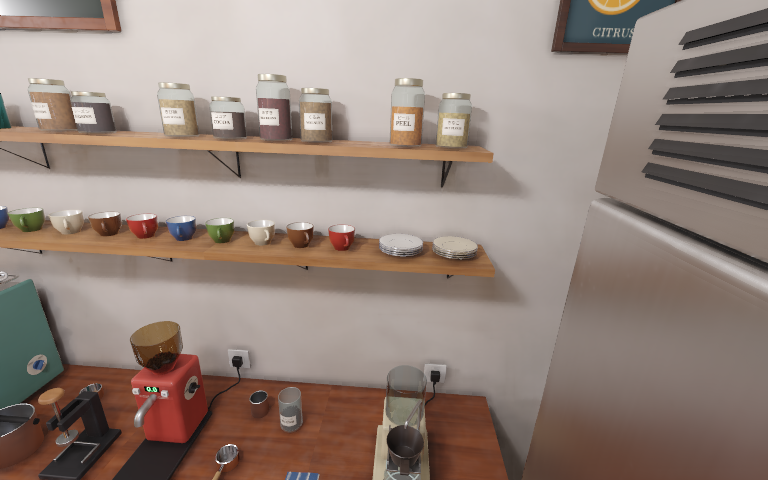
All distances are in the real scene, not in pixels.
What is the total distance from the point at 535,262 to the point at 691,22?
38.80 inches

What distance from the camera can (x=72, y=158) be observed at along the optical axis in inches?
45.63

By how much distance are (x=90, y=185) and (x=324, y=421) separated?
1155 mm

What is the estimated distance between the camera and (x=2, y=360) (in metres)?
1.17

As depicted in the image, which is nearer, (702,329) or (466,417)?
(702,329)

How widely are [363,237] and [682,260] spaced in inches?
38.45

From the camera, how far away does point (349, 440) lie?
1172mm

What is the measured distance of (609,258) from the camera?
0.35m

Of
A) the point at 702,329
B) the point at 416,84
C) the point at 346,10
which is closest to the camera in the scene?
the point at 702,329

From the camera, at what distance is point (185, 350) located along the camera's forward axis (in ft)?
4.62

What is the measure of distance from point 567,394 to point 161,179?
128.5 cm

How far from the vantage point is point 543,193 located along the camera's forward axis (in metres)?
1.10

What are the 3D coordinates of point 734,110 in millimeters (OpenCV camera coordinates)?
(229, -85, 226)

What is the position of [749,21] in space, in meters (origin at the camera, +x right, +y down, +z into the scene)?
(0.230, -0.137, 0.217)

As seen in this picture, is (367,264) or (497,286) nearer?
(367,264)

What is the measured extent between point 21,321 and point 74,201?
1.537ft

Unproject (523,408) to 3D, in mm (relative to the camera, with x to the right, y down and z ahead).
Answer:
(563, 680, 1396)

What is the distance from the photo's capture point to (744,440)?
0.670ft

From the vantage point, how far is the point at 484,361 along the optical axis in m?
1.33

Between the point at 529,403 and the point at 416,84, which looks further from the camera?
the point at 529,403

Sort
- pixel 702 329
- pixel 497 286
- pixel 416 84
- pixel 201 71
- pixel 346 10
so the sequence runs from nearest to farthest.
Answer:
pixel 702 329, pixel 416 84, pixel 346 10, pixel 201 71, pixel 497 286

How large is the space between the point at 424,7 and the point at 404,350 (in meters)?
1.13

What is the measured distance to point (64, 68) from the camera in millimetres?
1062
